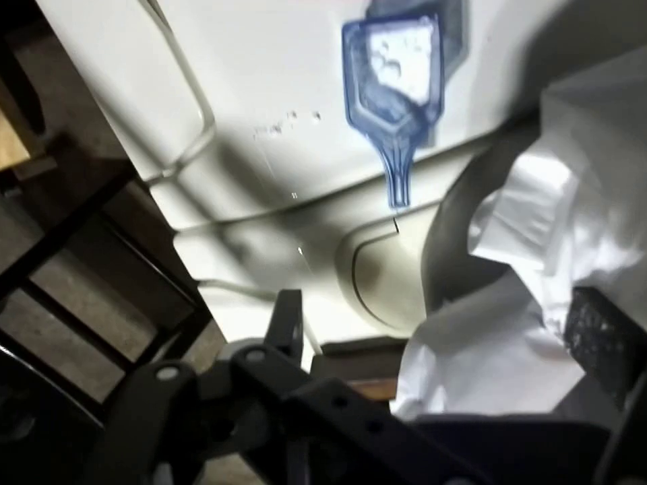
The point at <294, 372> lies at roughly 10.9 cm from the camera.
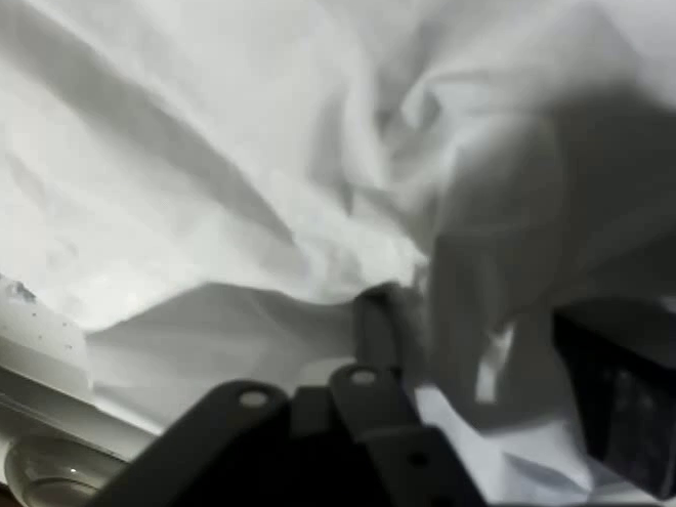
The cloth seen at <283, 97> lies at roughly 13.1 cm from the camera.
